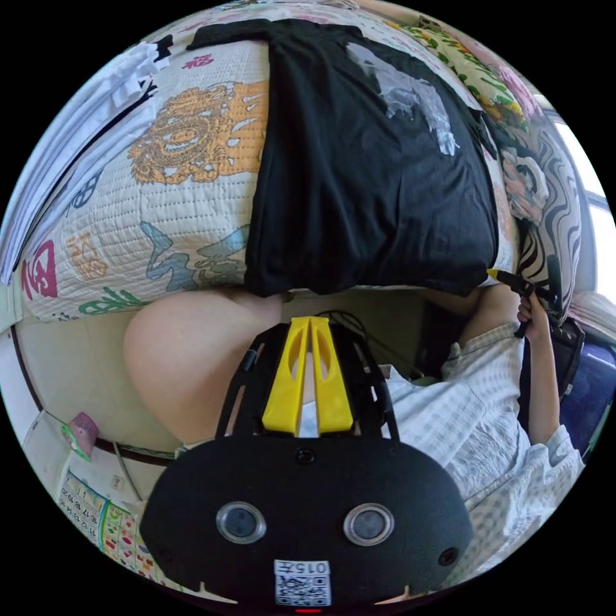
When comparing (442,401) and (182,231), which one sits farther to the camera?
(442,401)

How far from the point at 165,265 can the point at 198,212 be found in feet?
0.290

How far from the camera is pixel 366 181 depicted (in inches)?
6.69

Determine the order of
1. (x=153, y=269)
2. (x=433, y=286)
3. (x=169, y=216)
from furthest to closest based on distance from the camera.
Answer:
(x=433, y=286)
(x=153, y=269)
(x=169, y=216)

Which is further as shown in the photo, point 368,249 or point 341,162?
point 368,249

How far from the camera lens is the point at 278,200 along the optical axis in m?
0.157

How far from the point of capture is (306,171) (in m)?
0.148

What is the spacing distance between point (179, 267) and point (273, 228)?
5.17 inches

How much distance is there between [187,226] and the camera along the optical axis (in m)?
0.140

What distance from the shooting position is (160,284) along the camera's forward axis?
0.660 feet

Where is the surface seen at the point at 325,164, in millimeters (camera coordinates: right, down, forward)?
(17, -158, 151)

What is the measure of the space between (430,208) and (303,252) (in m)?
0.205

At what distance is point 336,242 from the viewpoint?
19.3 centimetres

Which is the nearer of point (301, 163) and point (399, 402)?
point (301, 163)

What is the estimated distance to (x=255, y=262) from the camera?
0.188 m

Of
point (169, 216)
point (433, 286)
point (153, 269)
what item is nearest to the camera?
point (169, 216)

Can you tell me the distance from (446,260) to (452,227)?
60mm

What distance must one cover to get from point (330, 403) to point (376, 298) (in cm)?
85.2

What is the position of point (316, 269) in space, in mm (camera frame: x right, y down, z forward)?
(7, -55, 214)

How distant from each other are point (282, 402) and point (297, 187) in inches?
7.33

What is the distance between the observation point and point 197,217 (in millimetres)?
139

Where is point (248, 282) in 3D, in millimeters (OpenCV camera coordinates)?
(-78, -41, 217)

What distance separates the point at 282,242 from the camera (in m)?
0.183
